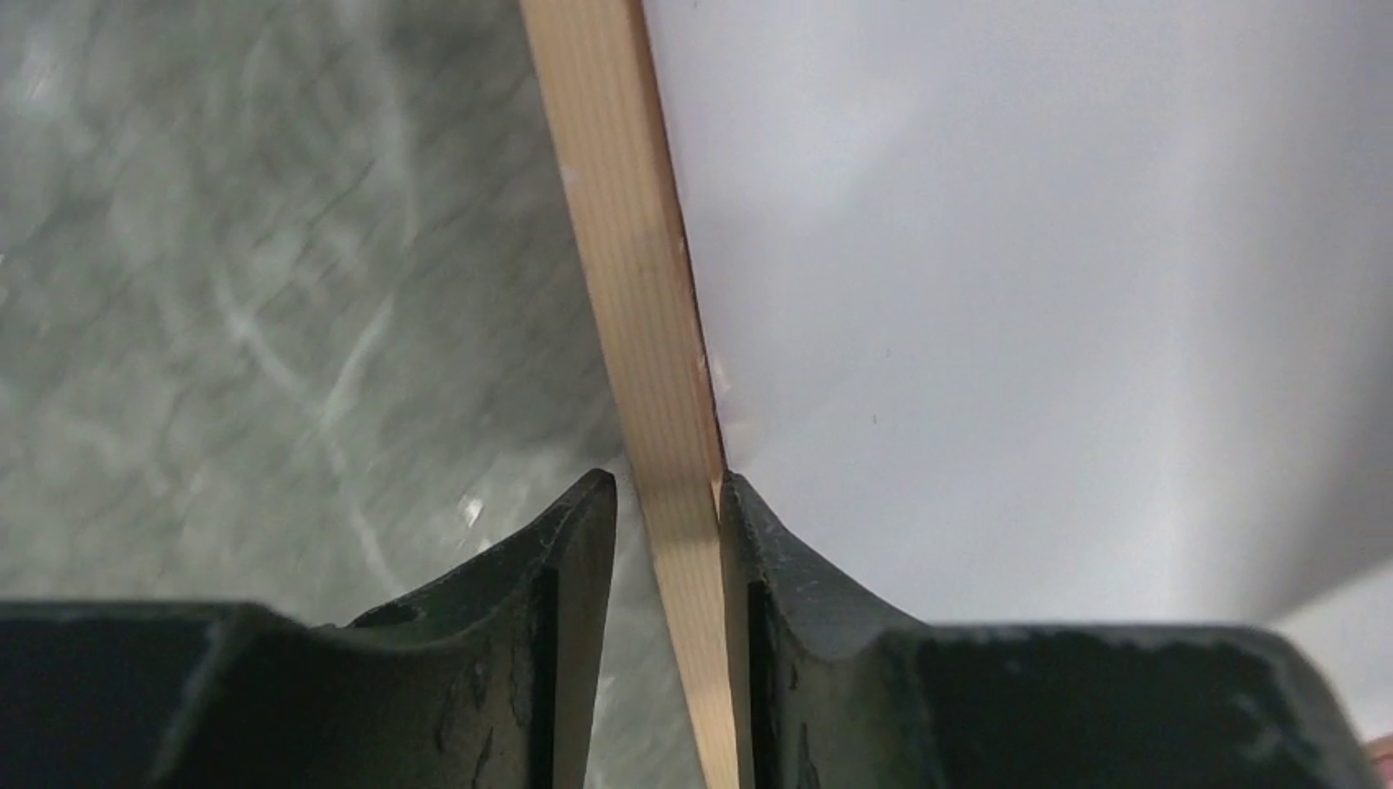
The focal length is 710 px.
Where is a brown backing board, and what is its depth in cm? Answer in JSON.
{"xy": [587, 33], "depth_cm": 11.7}
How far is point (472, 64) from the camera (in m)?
0.12
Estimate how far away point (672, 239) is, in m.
0.14
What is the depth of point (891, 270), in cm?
15.3
